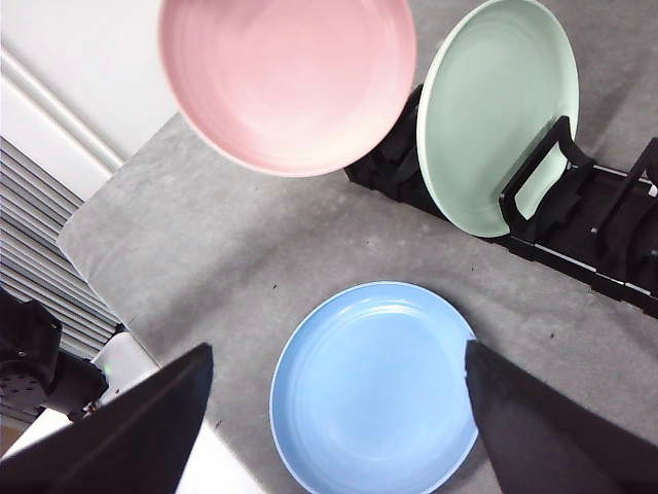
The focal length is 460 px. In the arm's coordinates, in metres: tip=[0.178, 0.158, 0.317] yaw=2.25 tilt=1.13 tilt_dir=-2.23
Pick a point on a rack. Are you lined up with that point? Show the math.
Rack: at (581, 236)
Going straight down, the gripper lands: below the picture
Gap right in the picture ≈ 0.115 m
Gap up in the picture ≈ 0.226 m
Picture right, in the arm's axes = (cos(yaw), sin(yaw)) = (cos(2.25), sin(2.25)) = (-0.628, 0.778)
Picture up, in the arm's axes = (-sin(yaw), cos(yaw)) = (-0.778, -0.628)
Move = gap right * picture right + gap up * picture up = 0.115 * (-0.628, 0.778) + 0.226 * (-0.778, -0.628) = (-0.248, -0.052) m
Target = tip + move = (0.178, 0.158) + (-0.248, -0.052) = (-0.070, 0.106) m
Length of the move = sqrt((-0.248)^2 + (-0.052)^2) = 0.253 m
Lined up (within 0.02 m)? 0.253 >= 0.02, so no
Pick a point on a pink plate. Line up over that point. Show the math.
Pink plate: at (293, 86)
Going straight down, the gripper lands: below the picture
Gap right in the picture ≈ -0.078 m
Gap up in the picture ≈ 0.300 m
Picture right, in the arm's axes = (cos(yaw), sin(yaw)) = (cos(2.25), sin(2.25)) = (-0.628, 0.778)
Picture up, in the arm's axes = (-sin(yaw), cos(yaw)) = (-0.778, -0.628)
Move = gap right * picture right + gap up * picture up = -0.078 * (-0.628, 0.778) + 0.300 * (-0.778, -0.628) = (-0.184, -0.249) m
Target = tip + move = (0.178, 0.158) + (-0.184, -0.249) = (-0.006, -0.091) m
Length of the move = sqrt((-0.184)^2 + (-0.249)^2) = 0.310 m
Lined up to begin with (within 0.02 m)? 0.310 >= 0.02, so no
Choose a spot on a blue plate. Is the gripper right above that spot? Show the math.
Blue plate: at (371, 416)
Going straight down, the gripper lands: below the picture
Gap right in the picture ≈ -0.097 m
Gap up in the picture ≈ 0.095 m
Picture right, in the arm's axes = (cos(yaw), sin(yaw)) = (cos(2.25), sin(2.25)) = (-0.628, 0.778)
Picture up, in the arm's axes = (-sin(yaw), cos(yaw)) = (-0.778, -0.628)
Move = gap right * picture right + gap up * picture up = -0.097 * (-0.628, 0.778) + 0.095 * (-0.778, -0.628) = (-0.013, -0.135) m
Target = tip + move = (0.178, 0.158) + (-0.013, -0.135) = (0.165, 0.023) m
Length of the move = sqrt((-0.013)^2 + (-0.135)^2) = 0.136 m
Lined up (within 0.02 m)? 0.136 >= 0.02, so no
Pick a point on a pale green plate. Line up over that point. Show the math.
Pale green plate: at (501, 81)
Going straight down, the gripper lands: below the picture
Gap right in the picture ≈ 0.084 m
Gap up in the picture ≈ 0.323 m
Picture right, in the arm's axes = (cos(yaw), sin(yaw)) = (cos(2.25), sin(2.25)) = (-0.628, 0.778)
Picture up, in the arm's axes = (-sin(yaw), cos(yaw)) = (-0.778, -0.628)
Move = gap right * picture right + gap up * picture up = 0.084 * (-0.628, 0.778) + 0.323 * (-0.778, -0.628) = (-0.304, -0.137) m
Target = tip + move = (0.178, 0.158) + (-0.304, -0.137) = (-0.126, 0.021) m
Length of the move = sqrt((-0.304)^2 + (-0.137)^2) = 0.333 m
Lined up to begin with (within 0.02 m)? 0.333 >= 0.02, so no
